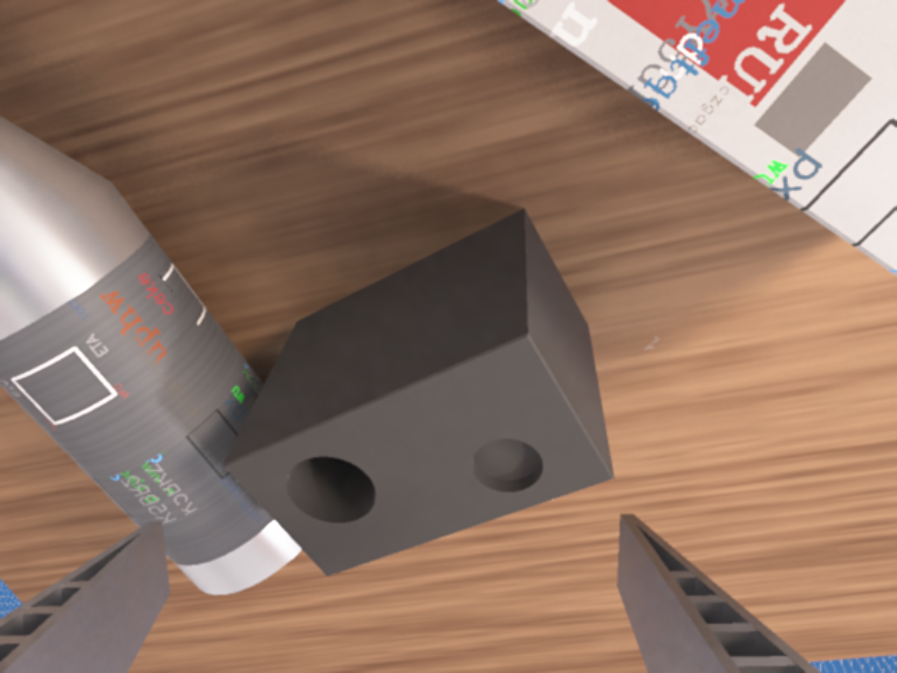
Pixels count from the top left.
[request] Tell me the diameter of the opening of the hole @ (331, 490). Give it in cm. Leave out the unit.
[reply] 2
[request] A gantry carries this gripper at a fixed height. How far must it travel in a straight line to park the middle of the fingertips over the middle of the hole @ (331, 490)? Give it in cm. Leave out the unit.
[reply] 4
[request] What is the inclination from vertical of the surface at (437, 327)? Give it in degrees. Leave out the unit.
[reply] 0
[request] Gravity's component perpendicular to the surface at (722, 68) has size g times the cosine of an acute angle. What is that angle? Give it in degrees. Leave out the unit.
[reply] 0
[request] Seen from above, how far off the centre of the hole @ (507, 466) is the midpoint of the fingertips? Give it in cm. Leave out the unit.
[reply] 3
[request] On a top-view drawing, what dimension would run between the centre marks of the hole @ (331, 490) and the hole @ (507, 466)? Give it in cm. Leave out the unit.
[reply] 5
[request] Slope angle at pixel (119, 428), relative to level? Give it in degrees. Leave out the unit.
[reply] 17
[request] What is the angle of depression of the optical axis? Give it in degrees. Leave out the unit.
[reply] 58
